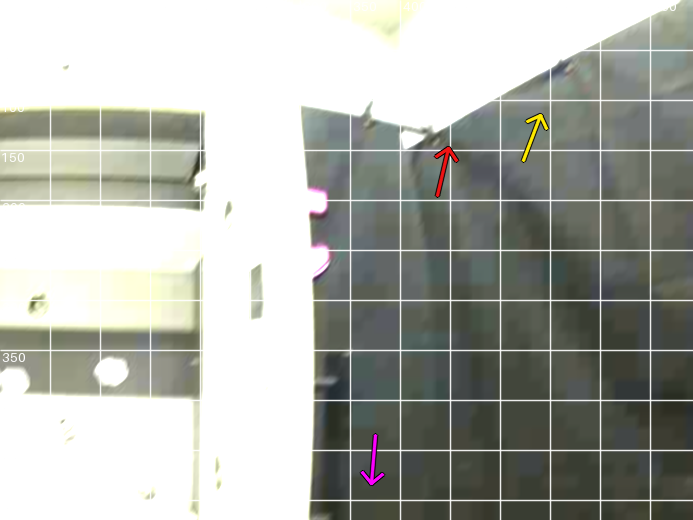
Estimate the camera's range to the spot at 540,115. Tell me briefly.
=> Roughly 108.1 centimeters.
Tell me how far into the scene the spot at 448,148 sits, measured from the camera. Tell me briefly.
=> Depth: 130.5 centimeters.
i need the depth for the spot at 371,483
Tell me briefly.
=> Roughly 96.8 centimeters.
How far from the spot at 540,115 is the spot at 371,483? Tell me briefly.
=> I'd say 106.8 centimeters.
